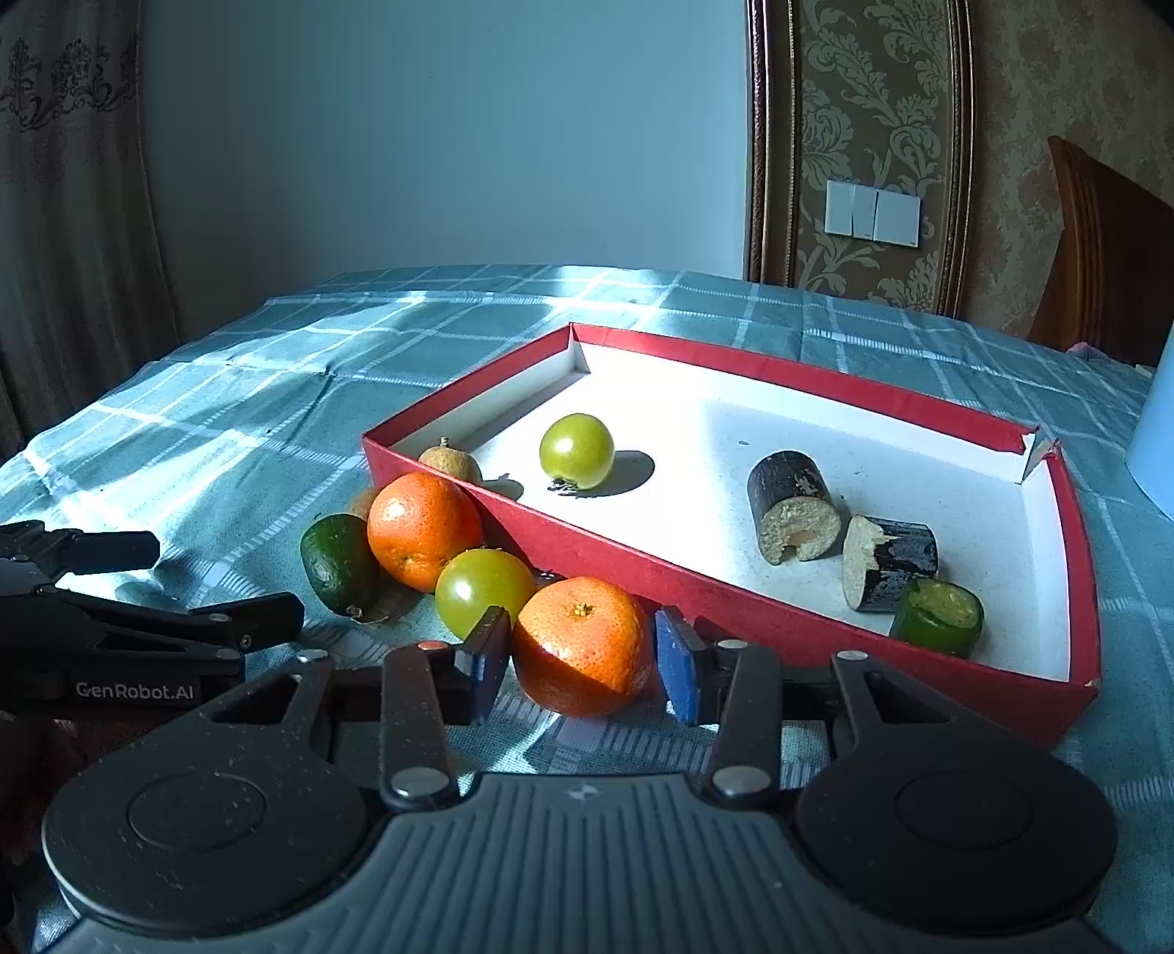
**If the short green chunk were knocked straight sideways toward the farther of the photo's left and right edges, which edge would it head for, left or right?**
left

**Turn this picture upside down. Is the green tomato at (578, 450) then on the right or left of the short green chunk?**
right

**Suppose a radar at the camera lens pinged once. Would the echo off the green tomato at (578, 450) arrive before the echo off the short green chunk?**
no

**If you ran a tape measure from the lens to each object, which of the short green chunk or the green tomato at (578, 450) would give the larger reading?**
the green tomato

